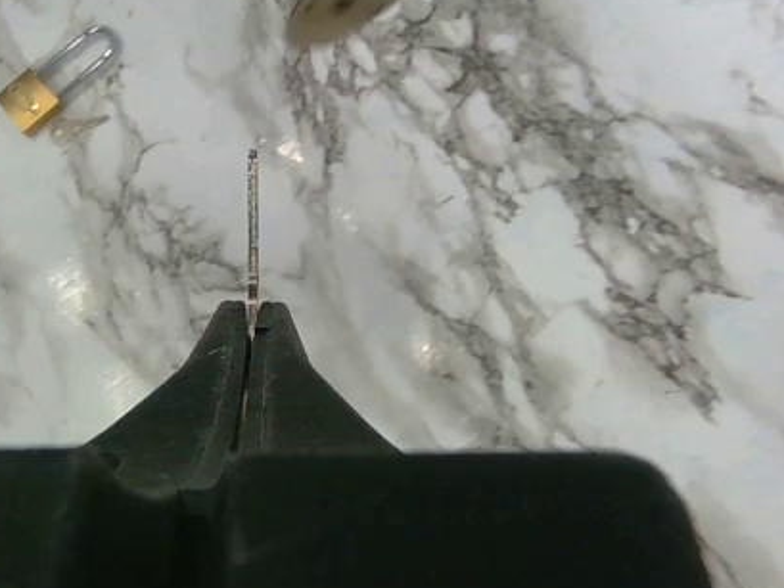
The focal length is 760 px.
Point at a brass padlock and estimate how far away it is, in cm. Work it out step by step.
Pixel: (27, 98)
Edges: (10, 118), (113, 31)
Size in the image = √((113 - 10)² + (118 - 31)²) = 135 px
True size ≈ 7.5 cm
Distance = focal length · true size / size in the image = 760 · 7.5 / 135 = 42.2 cm
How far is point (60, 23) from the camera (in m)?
0.433
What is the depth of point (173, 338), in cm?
37.4
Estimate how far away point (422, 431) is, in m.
0.344
